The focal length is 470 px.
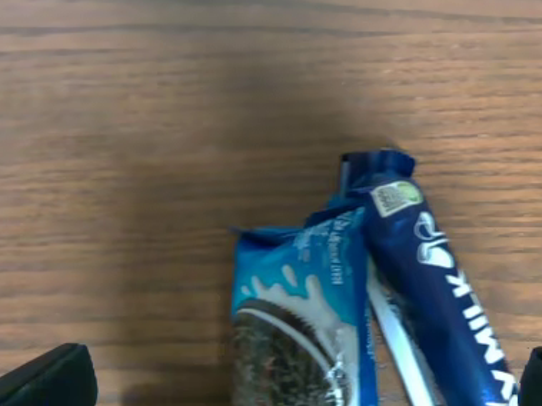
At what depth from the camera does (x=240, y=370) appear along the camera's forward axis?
0.14 metres

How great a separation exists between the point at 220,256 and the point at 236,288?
37mm

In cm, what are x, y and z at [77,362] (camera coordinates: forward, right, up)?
(9.2, -3.7, -3.1)

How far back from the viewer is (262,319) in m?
0.14

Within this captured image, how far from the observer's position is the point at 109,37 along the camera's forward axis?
0.21 meters

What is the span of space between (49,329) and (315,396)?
10.5 cm

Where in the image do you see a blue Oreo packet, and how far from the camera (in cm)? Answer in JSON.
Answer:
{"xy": [301, 349], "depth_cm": 13.1}

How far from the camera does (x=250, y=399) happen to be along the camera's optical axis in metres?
0.13

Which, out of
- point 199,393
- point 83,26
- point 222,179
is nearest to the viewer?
point 199,393

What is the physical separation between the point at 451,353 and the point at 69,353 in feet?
0.36

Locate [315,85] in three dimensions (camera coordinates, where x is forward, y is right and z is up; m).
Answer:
(0.197, 0.019, 0.050)

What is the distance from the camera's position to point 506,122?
0.19m

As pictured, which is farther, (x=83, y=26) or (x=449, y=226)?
(x=83, y=26)

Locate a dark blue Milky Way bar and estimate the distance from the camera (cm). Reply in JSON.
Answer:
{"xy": [444, 322], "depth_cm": 14.5}

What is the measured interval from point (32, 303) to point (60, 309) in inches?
0.44

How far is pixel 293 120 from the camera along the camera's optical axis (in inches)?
7.62

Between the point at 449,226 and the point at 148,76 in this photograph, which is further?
the point at 148,76

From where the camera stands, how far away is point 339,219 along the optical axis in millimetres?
141

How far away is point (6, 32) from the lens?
0.21 metres
